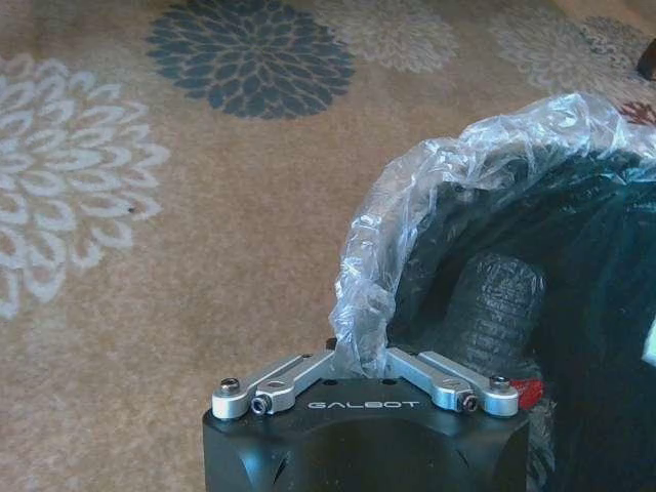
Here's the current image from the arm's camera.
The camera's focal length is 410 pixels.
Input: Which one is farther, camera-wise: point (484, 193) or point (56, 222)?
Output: point (56, 222)
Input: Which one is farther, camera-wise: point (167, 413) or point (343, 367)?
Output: point (167, 413)
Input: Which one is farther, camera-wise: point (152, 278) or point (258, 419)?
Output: point (152, 278)
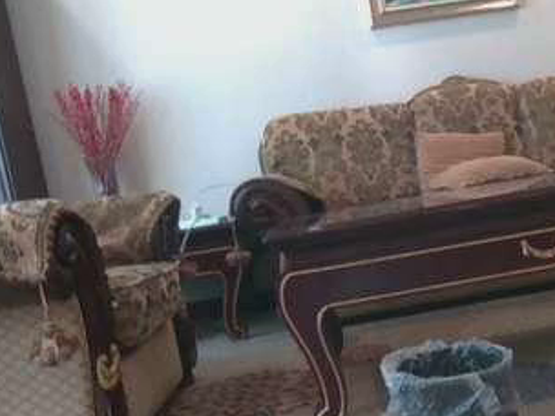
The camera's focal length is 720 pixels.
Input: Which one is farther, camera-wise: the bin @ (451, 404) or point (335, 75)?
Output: point (335, 75)
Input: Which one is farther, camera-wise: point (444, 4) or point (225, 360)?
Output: point (444, 4)
